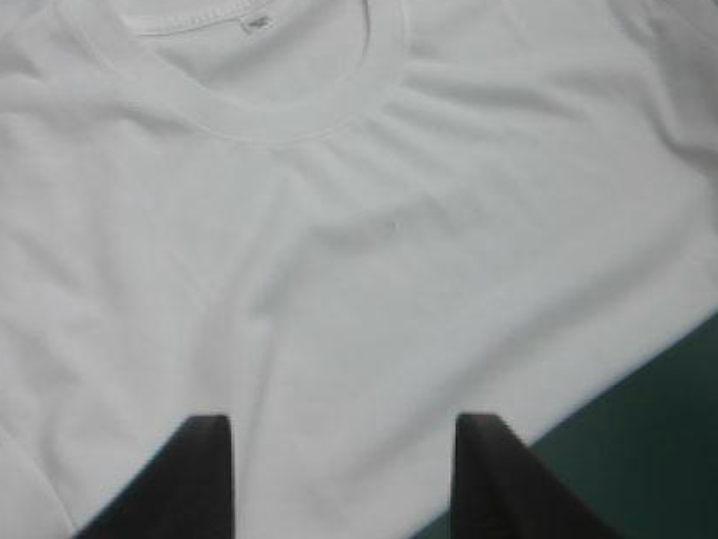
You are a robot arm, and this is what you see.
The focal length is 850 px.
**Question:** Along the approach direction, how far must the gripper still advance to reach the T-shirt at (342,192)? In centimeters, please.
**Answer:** 31.3 cm

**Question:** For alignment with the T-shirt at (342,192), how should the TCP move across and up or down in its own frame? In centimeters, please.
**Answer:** 0.2 cm right and 5.4 cm down

